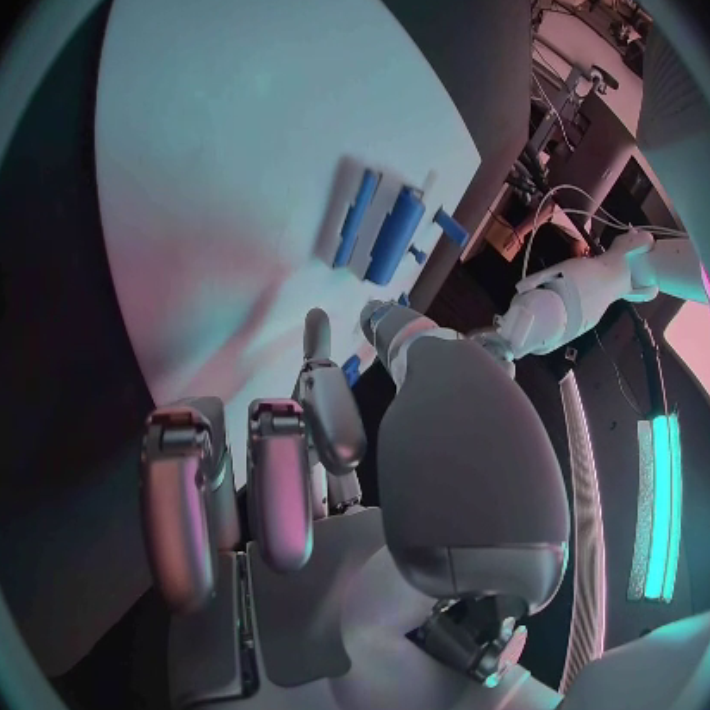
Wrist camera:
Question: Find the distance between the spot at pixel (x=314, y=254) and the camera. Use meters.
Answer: 0.144

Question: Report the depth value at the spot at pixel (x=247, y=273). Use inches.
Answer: 4.3

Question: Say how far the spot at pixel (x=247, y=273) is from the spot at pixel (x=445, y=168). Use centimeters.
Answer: 21.0

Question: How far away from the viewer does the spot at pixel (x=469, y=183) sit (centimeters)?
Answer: 30.2

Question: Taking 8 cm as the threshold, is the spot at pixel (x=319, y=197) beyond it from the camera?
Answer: yes

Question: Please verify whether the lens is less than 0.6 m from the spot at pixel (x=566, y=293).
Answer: yes

